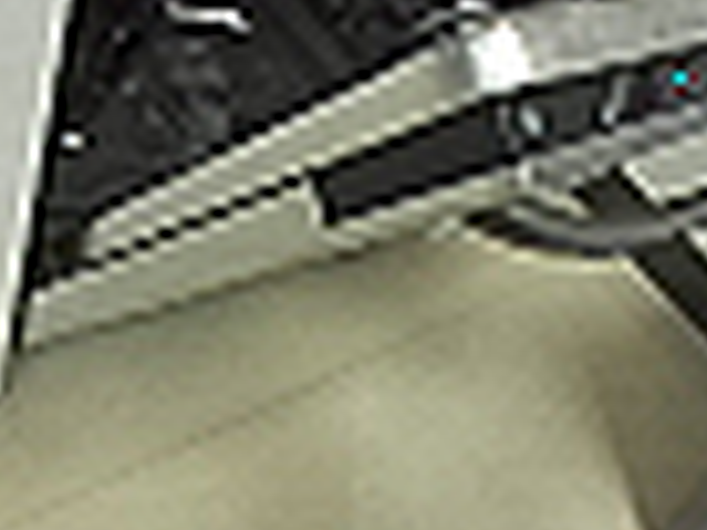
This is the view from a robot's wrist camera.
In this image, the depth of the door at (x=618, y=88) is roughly 0.54 m.
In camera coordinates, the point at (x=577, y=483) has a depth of 1.32 m.
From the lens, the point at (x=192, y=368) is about 1.21 m away.
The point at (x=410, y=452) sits 1.25 m from the camera.
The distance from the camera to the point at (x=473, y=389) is 1.37 m.
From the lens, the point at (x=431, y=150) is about 0.53 m away.
